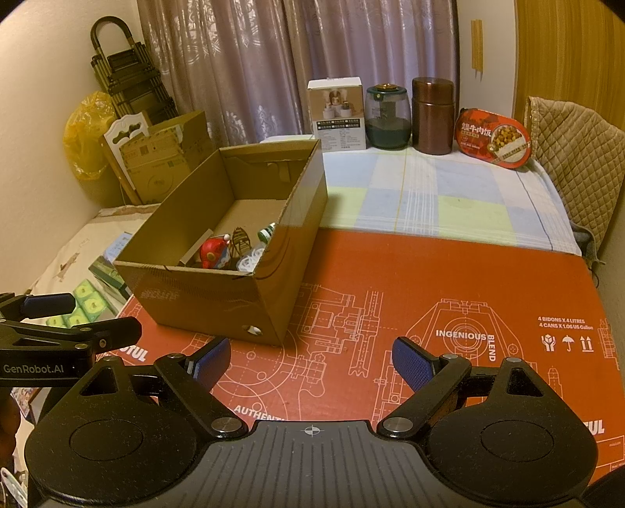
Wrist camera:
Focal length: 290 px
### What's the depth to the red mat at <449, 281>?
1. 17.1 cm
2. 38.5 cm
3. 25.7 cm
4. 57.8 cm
2

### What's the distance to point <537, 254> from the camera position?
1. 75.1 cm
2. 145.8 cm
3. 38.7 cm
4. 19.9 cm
3

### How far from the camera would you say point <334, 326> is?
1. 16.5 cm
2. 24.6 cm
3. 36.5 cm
3

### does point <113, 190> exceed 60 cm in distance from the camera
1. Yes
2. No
1

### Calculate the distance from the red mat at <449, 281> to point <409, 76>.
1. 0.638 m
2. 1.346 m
2

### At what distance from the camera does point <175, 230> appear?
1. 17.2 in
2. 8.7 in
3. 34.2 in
1

